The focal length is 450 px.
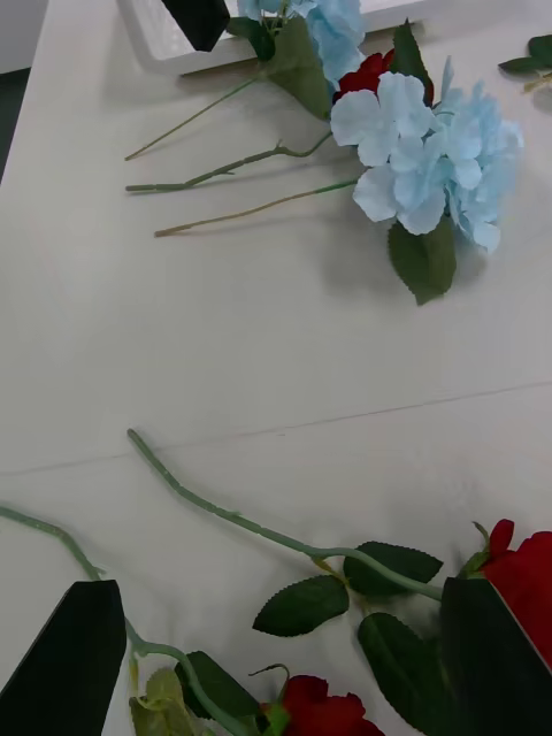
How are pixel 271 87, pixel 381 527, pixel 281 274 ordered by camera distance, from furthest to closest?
pixel 271 87
pixel 281 274
pixel 381 527

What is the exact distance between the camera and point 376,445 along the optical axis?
305 mm

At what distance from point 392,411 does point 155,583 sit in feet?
0.64

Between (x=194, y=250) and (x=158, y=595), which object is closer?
(x=158, y=595)

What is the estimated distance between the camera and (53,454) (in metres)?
0.34

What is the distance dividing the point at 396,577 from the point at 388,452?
0.08 m

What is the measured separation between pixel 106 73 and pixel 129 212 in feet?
0.94

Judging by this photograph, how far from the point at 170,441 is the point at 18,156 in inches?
17.43

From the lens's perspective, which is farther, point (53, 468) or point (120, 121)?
point (120, 121)

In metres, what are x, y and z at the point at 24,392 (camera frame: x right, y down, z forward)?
(-0.205, 0.019, 0.376)

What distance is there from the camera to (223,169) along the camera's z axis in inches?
18.24

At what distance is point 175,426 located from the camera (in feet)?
1.11

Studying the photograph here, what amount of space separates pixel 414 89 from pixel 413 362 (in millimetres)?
196

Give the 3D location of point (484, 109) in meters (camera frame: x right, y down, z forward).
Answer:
(0.153, -0.185, 0.319)

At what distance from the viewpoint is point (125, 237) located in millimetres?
443

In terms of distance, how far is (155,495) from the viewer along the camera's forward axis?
0.32m

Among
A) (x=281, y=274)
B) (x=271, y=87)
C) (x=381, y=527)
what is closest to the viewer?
(x=381, y=527)

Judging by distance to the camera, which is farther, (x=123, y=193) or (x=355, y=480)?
(x=123, y=193)

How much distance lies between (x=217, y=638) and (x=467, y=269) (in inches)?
12.55

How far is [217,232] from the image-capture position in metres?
0.42

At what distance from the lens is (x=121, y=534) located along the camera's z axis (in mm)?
306

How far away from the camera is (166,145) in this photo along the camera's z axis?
50.2 centimetres

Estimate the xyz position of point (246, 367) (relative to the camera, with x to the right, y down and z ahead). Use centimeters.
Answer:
(-1.8, -0.2, 35.0)
